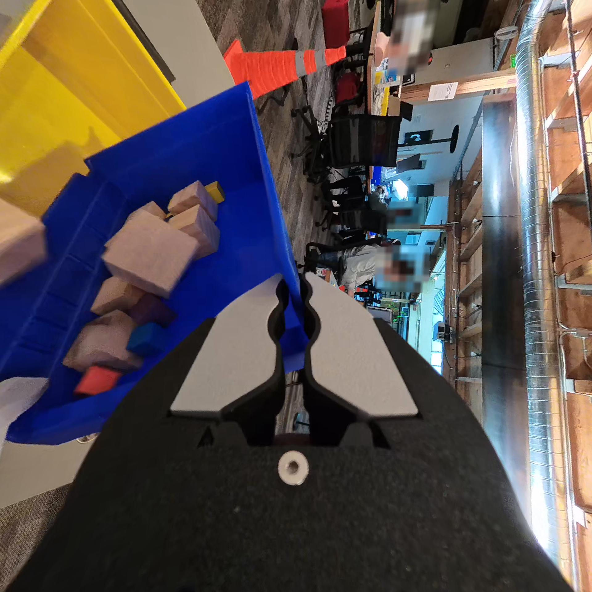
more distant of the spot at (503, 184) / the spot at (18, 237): the spot at (503, 184)
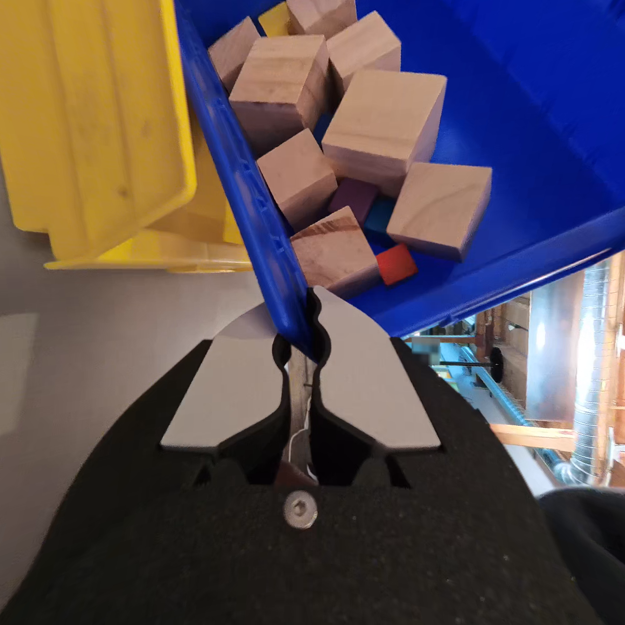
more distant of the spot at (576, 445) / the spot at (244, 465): the spot at (576, 445)
